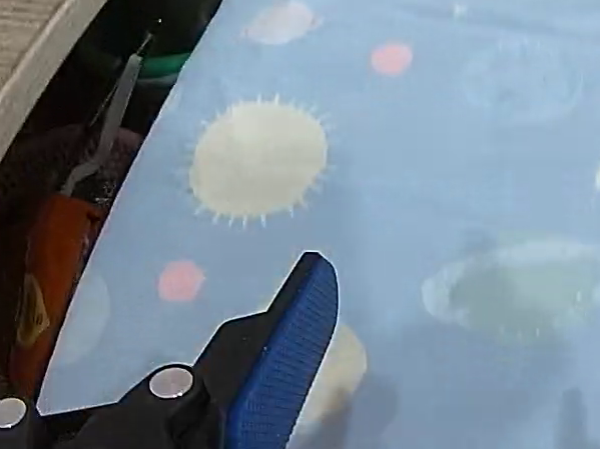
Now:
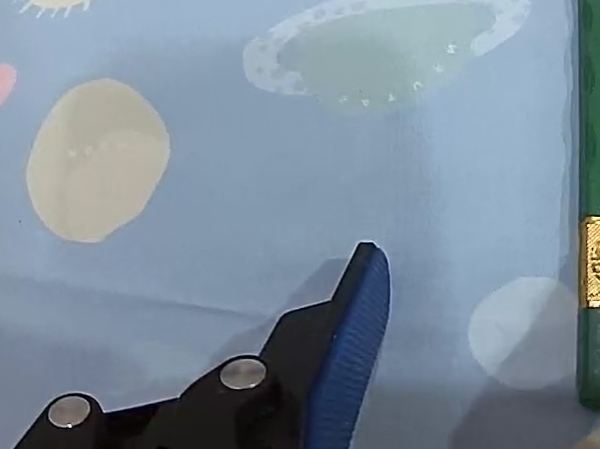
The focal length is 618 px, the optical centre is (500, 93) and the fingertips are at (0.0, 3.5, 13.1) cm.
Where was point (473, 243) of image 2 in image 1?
[597, 439]
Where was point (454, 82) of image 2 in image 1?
[581, 322]
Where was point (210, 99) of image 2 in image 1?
[398, 326]
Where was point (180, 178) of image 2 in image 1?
[377, 387]
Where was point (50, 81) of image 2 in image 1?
[239, 286]
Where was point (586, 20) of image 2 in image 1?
out of view
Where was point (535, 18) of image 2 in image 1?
out of view
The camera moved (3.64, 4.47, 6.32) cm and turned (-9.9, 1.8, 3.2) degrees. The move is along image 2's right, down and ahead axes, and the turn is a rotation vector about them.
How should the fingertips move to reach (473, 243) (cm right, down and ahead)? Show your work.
Match in image 1: (597, 439)
Lens distortion: too large to triangulate
Depth by eye ≈ 13.0 cm
Right of the camera = (x - centre x) × depth / focal length = (473 - 500) × 13.0 / 618 = -0.6 cm
Down from the camera = (y - centre y) × depth / focal length = (243 - 93) × 13.0 / 618 = 3.2 cm
From the fingertips = (right, down, depth) - fingertips = (-0.6, 3.2, 13.0) - (0.0, 3.5, 13.1) = (-0.6, -0.3, -0.1) cm
Between the fingers? yes
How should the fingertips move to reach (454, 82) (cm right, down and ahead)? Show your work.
Match in image 1: (581, 322)
Lens distortion: too large to triangulate
Depth by eye ≈ 15.1 cm
Right of the camera = (x - centre x) × depth / focal length = (454 - 500) × 15.1 / 618 = -1.1 cm
Down from the camera = (y - centre y) × depth / focal length = (82 - 93) × 15.1 / 618 = -0.3 cm
From the fingertips = (right, down, depth) - fingertips = (-1.1, -0.3, 15.1) - (0.0, 3.5, 13.1) = (-1.1, -3.8, 2.0) cm
Between the fingers? no
